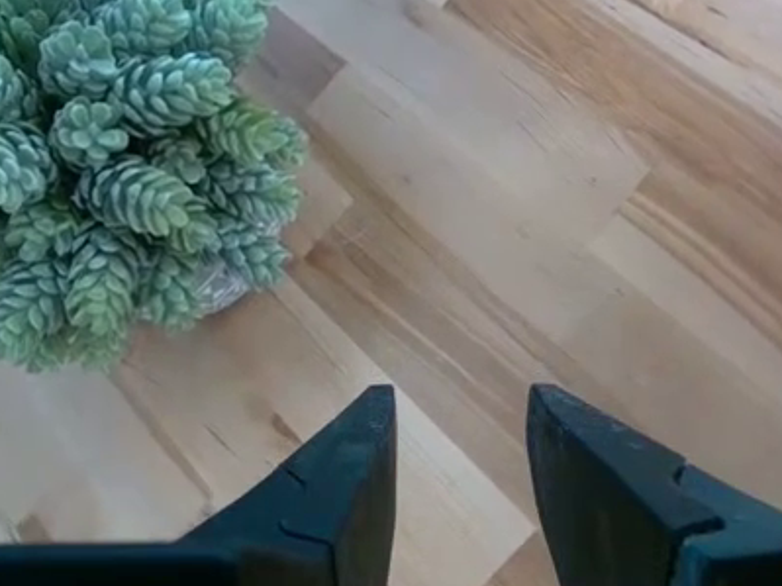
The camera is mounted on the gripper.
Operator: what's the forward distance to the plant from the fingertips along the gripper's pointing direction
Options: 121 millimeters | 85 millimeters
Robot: 85 millimeters
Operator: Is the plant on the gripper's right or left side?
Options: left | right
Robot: left
